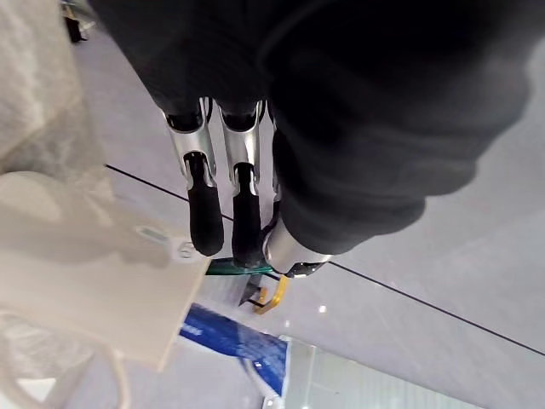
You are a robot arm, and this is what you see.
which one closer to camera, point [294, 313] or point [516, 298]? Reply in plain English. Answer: In the depth comparison of point [294, 313] and point [516, 298], the closer one is point [294, 313].
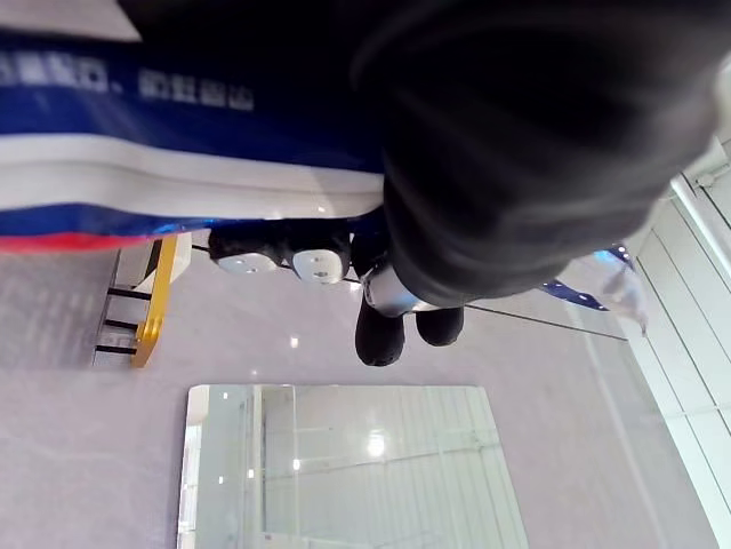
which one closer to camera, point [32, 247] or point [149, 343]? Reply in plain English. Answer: In the depth comparison of point [32, 247] and point [149, 343], the closer one is point [32, 247].
